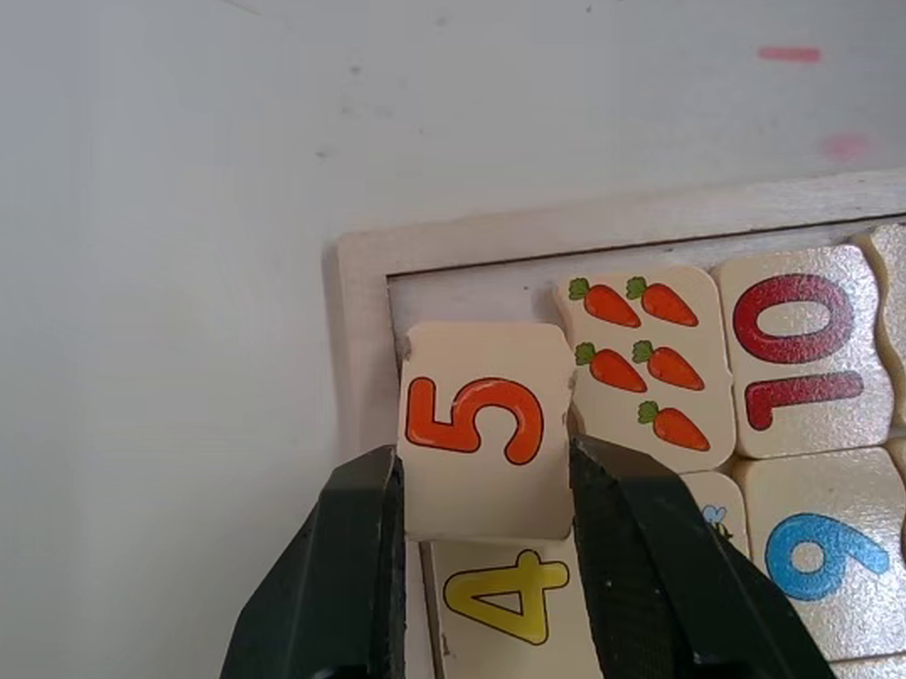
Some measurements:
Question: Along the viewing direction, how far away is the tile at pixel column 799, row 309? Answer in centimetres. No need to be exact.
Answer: approx. 11 cm

